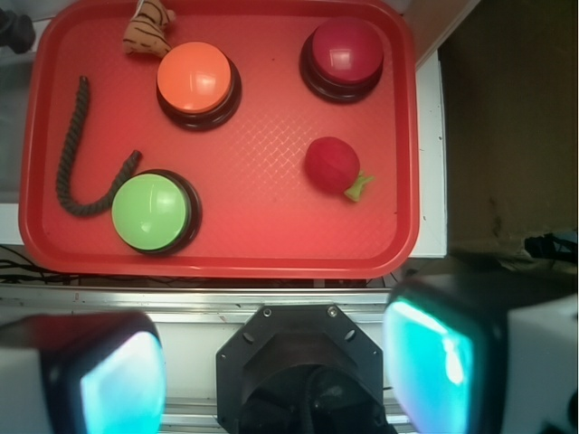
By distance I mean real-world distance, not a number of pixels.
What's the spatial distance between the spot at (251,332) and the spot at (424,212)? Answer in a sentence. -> I'd say 8.6 inches.
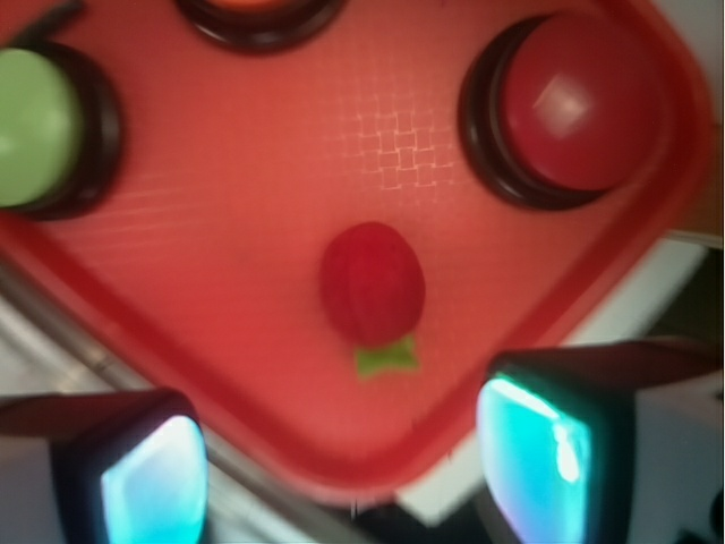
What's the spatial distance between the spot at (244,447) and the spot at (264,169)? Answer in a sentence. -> I'd say 5.6 inches.
